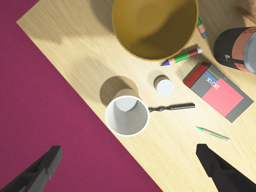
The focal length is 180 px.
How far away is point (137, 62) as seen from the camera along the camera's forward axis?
382 mm

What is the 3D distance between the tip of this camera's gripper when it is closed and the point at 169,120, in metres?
0.307

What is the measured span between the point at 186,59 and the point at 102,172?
136.2 centimetres

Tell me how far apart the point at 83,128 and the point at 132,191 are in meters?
0.708

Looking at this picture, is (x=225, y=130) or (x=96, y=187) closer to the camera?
(x=225, y=130)

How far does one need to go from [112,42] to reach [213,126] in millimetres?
297

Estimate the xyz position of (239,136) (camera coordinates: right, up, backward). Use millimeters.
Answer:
(265, -96, -438)

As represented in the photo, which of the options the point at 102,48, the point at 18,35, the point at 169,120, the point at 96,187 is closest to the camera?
the point at 102,48

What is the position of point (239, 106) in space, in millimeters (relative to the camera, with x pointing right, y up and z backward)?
(224, -20, -371)

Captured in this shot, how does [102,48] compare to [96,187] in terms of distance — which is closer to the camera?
[102,48]

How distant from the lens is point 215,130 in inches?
17.03

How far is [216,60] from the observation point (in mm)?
375

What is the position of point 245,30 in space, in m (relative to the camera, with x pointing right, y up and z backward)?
(0.186, 0.103, -0.293)

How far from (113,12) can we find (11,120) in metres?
1.379

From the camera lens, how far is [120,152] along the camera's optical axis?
1449 mm

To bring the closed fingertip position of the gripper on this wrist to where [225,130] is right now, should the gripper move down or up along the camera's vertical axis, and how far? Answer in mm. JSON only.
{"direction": "down", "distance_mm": 43}

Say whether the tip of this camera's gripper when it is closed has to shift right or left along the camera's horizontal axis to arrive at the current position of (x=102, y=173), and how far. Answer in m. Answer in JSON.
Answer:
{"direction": "left", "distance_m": 0.206}

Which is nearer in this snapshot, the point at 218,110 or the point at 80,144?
the point at 218,110

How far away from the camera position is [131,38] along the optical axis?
0.354m

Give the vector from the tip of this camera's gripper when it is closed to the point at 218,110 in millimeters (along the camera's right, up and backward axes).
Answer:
(183, 9, -241)

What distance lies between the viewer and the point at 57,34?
0.364m

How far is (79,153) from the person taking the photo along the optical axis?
1.448 m

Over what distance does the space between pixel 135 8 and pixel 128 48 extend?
80 millimetres

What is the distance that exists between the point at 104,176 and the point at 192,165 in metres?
1.212

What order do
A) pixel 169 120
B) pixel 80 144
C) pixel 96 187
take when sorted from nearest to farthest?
pixel 169 120 → pixel 80 144 → pixel 96 187

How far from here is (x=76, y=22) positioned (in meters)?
0.357

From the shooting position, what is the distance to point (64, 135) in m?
1.399
